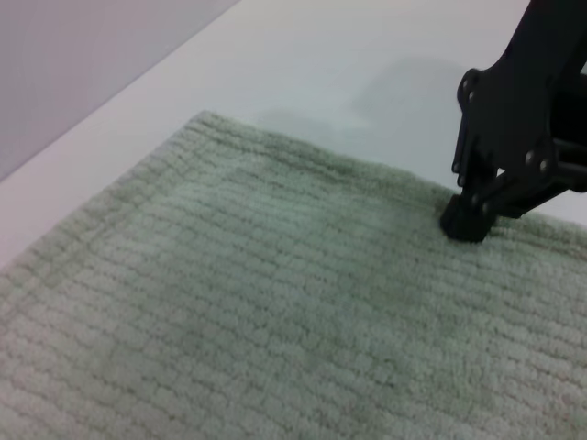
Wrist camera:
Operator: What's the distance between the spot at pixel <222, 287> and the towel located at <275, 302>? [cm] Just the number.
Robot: 2.6
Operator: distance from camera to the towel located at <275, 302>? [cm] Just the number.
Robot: 24.4
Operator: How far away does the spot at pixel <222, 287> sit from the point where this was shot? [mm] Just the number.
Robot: 251
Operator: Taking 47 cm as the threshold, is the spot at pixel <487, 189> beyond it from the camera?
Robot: no
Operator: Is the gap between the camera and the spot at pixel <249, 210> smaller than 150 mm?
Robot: no
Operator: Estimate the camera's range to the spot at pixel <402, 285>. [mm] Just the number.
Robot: 248
